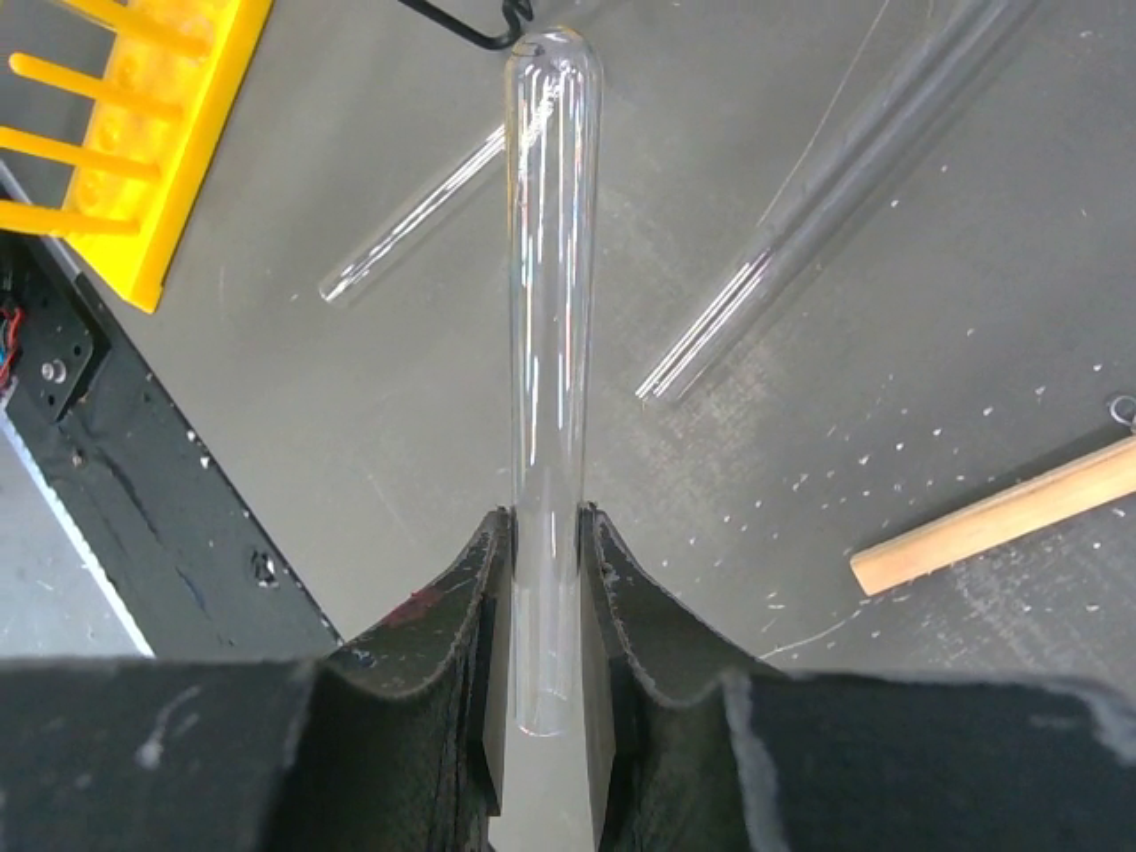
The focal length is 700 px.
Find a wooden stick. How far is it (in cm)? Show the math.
Pixel: (1094, 480)
Endpoints: (992, 498), (1010, 540)
Apparent size = √((1010 − 992)² + (540 − 498)²) = 46 px
Physical size ≈ 1.3 cm
Depth = focal length × physical size / apparent size = 700 × 1.3 / 46 = 19.8 cm
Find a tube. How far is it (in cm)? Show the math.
Pixel: (881, 134)
Endpoints: (810, 175), (852, 212)
Apparent size = √((852 − 810)² + (212 − 175)²) = 56 px
Physical size ≈ 1.8 cm
Depth = focal length × physical size / apparent size = 700 × 1.8 / 56 = 22.5 cm
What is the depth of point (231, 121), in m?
0.34
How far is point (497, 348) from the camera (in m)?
0.28
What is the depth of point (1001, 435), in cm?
21.3
